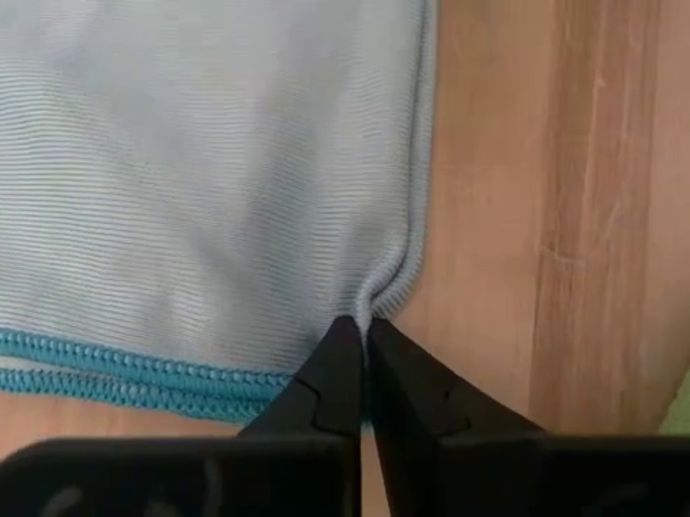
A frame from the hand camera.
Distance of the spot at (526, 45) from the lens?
4.5 inches

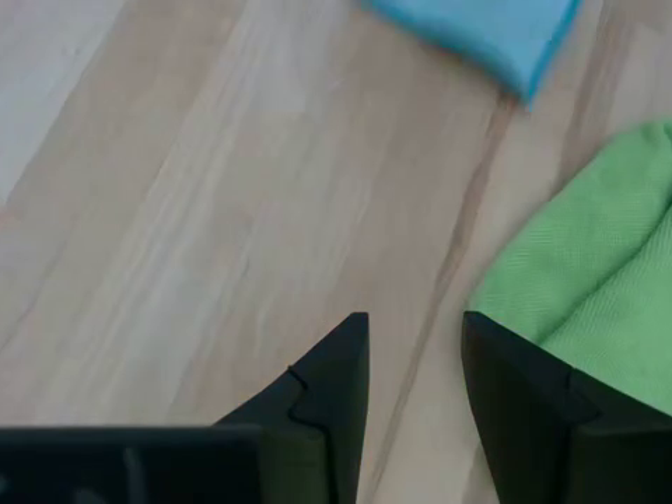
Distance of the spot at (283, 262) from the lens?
8.3 inches

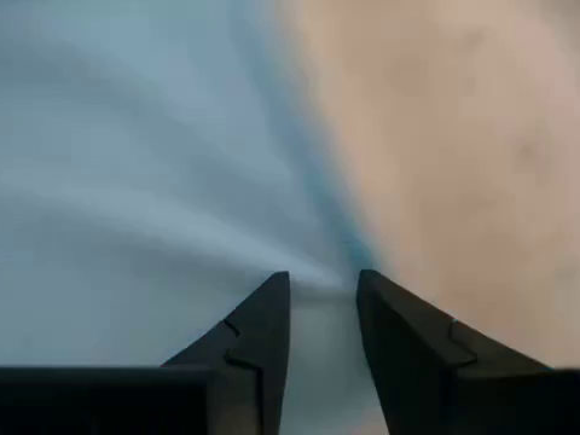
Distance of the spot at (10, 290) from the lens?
4.3 inches

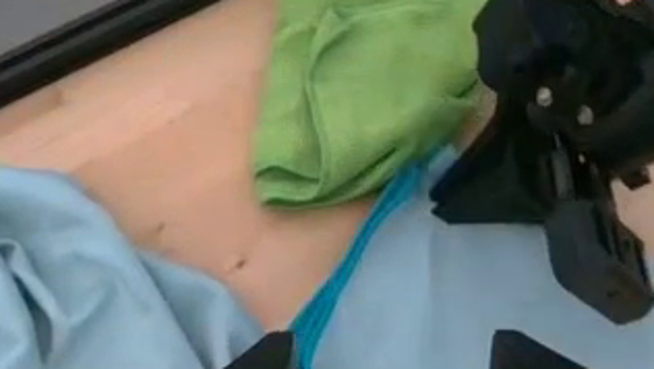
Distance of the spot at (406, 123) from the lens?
14.8 inches

